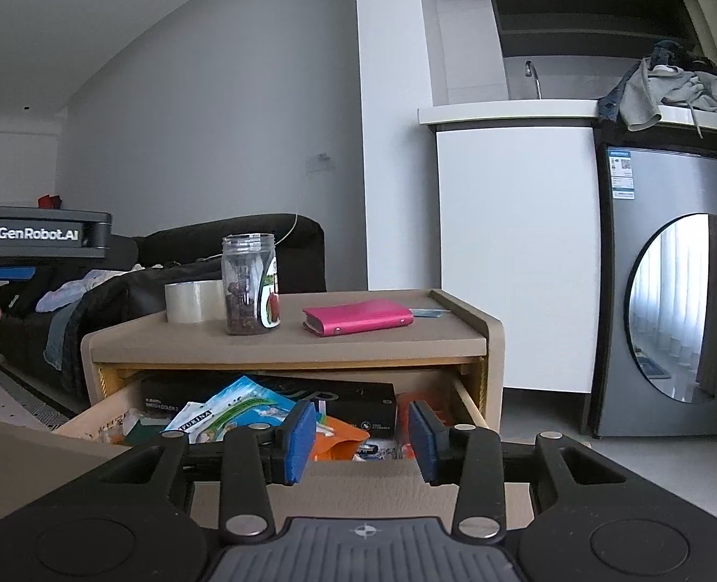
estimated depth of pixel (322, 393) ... 0.384 m
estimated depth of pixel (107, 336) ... 0.393 m
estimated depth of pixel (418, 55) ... 1.174 m
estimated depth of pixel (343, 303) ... 0.656 m
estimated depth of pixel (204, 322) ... 0.499 m
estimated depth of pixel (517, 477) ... 0.082 m
